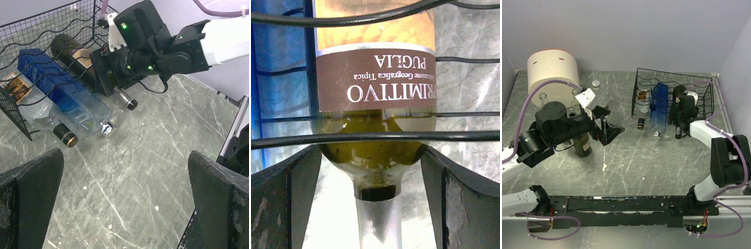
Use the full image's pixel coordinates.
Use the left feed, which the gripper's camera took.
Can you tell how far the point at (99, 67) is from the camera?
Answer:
about 469 millimetres
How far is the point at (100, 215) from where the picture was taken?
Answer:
about 452 millimetres
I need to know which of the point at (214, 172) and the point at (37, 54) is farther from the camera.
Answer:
the point at (37, 54)
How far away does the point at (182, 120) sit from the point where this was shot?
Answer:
about 622 millimetres
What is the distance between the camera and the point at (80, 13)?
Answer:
about 828 millimetres
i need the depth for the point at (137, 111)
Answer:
about 613 millimetres
